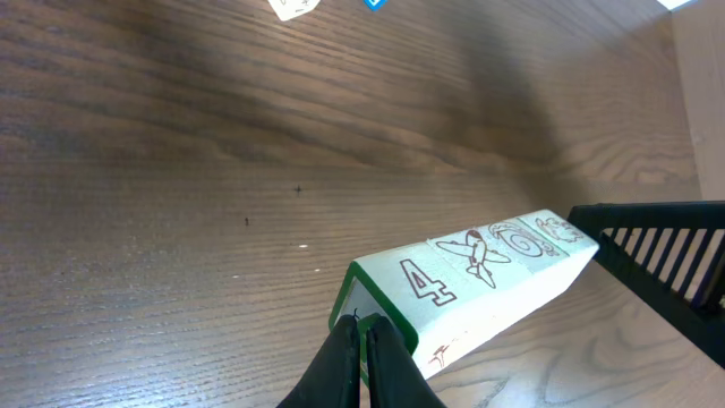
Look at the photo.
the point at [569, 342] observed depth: 37.9 centimeters.
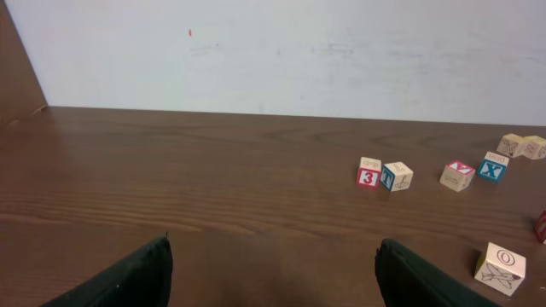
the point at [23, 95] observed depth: 57.2 centimeters.
